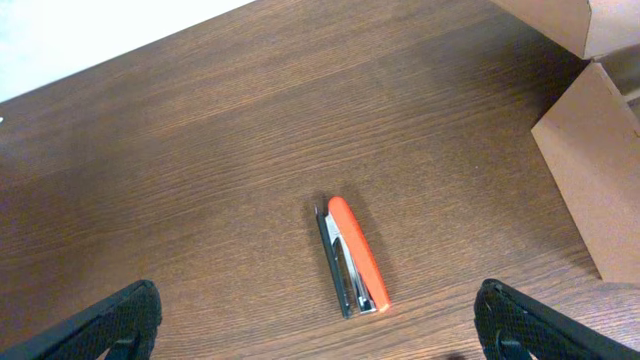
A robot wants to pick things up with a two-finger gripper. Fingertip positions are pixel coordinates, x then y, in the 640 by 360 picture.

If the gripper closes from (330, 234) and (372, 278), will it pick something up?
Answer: No

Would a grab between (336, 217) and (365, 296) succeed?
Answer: No

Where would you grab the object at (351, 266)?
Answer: [[317, 265], [383, 245]]

